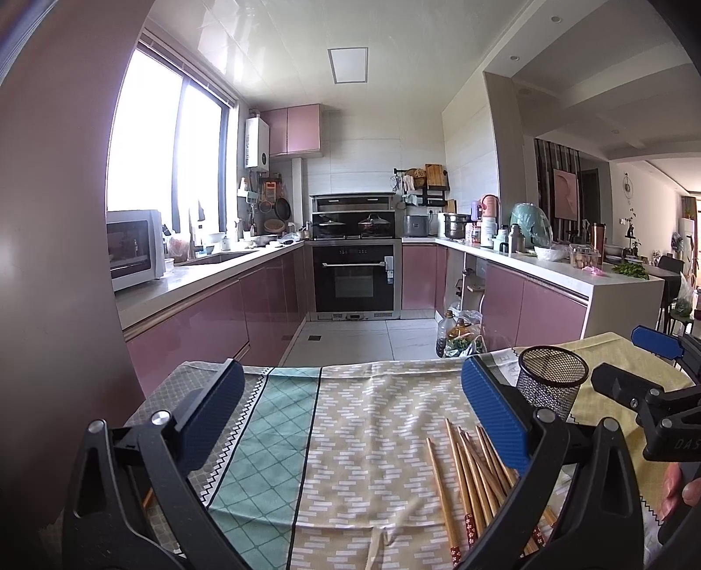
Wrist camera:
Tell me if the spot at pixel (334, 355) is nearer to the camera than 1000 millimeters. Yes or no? No.
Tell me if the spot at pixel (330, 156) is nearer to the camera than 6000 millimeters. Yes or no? Yes.
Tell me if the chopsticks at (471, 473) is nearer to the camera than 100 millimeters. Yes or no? No.
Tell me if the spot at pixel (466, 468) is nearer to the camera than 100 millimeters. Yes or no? No.
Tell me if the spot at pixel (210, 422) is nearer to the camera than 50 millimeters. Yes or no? No.
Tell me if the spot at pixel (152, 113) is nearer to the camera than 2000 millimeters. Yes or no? Yes.
